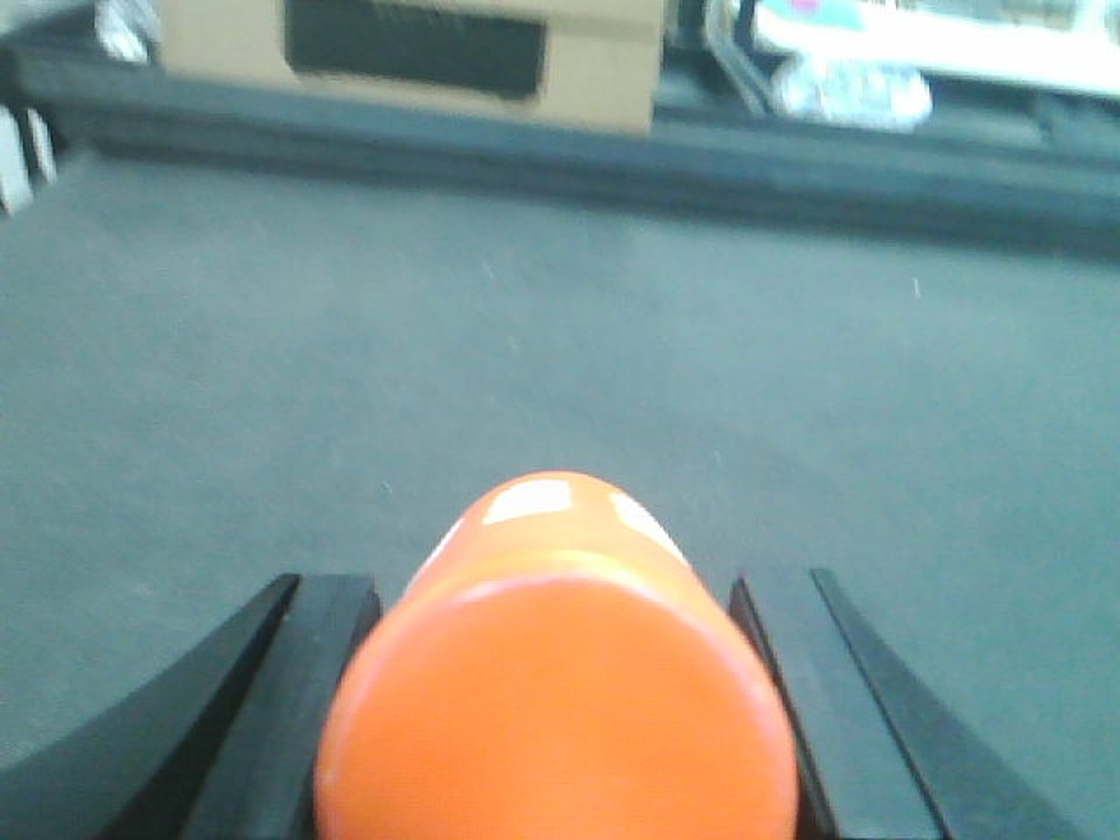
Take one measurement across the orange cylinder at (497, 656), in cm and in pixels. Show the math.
True span ≈ 3.9 cm
Edges: (356, 656), (755, 656)
Span in pixels = 755 - 356 = 399 px
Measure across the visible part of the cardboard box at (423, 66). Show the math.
True span ≈ 44.5 cm
Edges: (167, 66), (658, 66)
Span in pixels = 658 - 167 = 491 px
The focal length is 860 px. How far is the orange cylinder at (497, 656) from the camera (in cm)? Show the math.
Distance = focal length × true span / span in pixels = 860 × 3.9 / 399 = 8.4 cm
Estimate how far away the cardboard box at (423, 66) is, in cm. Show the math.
Distance = focal length × true span / span in pixels = 860 × 44.5 / 491 = 77.9 cm
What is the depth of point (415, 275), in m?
0.69
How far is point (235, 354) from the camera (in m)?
0.57
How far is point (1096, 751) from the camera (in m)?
0.39
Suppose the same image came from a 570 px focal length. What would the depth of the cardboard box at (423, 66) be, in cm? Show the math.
Distance = focal length × true span / span in pixels = 570 × 44.5 / 491 = 51.7 cm
